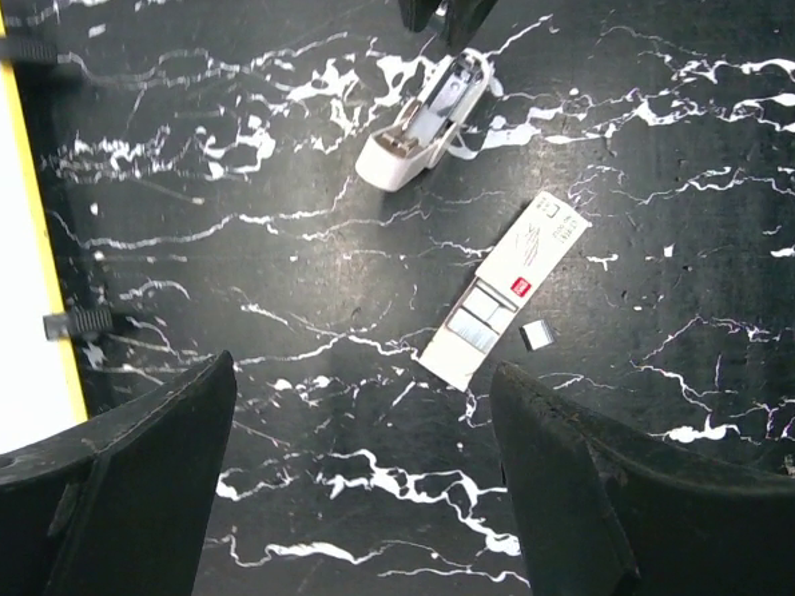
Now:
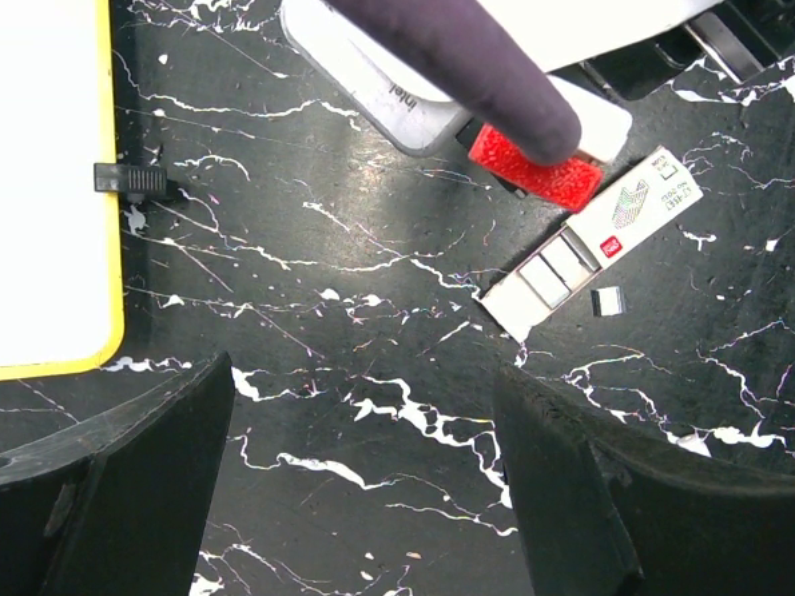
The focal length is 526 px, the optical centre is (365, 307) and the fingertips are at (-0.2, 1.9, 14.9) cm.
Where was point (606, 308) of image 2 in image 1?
[536, 341]
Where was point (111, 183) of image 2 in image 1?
[61, 329]
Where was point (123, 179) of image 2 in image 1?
[72, 324]
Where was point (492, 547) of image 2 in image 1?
[490, 595]
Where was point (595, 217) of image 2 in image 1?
[499, 263]
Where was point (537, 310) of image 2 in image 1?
[473, 357]
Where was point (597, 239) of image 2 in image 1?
[507, 283]
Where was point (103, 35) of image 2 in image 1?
[34, 203]
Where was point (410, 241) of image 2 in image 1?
[344, 320]
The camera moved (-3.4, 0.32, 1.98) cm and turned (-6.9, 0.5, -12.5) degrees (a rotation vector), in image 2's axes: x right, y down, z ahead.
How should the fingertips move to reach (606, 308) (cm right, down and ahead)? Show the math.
Match in image 1: (536, 341)
Lens distortion: small
With the camera's turn undone = (536, 341) rotated by (6.9, -0.5, 12.5) degrees = (526, 314)
Disparity in x = 526 - 606 = -80 px
Pixels from centre = 526 - 365 = 161 px
Depth = (focal length * move right - pixels from centre * move ahead) / disparity = (526 * (-3.4) - 161 * 1.98) / (-80) = (-1788.4 - 318.78) / (-80) = -2107.18 / (-80) = 26.3 cm
Right of the camera = (x - centre x) * depth / focal length = (606 - 365) * 26.3 / 526 = 12.1 cm
Down from the camera = (y - centre y) * depth / focal length = (308 - 307) * 26.3 / 526 = 0.1 cm
Offset = (right, down, depth) - fingertips = (12.1, 0.1, 26.3) - (-0.2, 1.9, 14.9) = (12.3, -1.8, 11.4) cm
Is that point where the fingertips would close? no
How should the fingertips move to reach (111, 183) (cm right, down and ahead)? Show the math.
Match in image 1: (61, 329)
Lens distortion: small
With the camera's turn undone = (61, 329) rotated by (6.9, -0.5, 12.5) degrees = (61, 198)
Disparity in x = 61 - 111 = -50 px
Pixels from centre = 61 - 365 = -304 px
Depth = (focal length * move right - pixels from centre * move ahead) / disparity = (526 * (-3.4) - (-304) * 1.98) / (-50) = (-1788.4 - (-601.92)) / (-50) = -1186.48 / (-50) = 23.7 cm
Right of the camera = (x - centre x) * depth / focal length = (111 - 365) * 23.7 / 526 = -11.4 cm
Down from the camera = (y - centre y) * depth / focal length = (183 - 307) * 23.7 / 526 = -5.6 cm
Offset = (right, down, depth) - fingertips = (-11.4, -5.6, 23.7) - (-0.2, 1.9, 14.9) = (-11.2, -7.5, 8.8) cm
Is that point where the fingertips would close? no
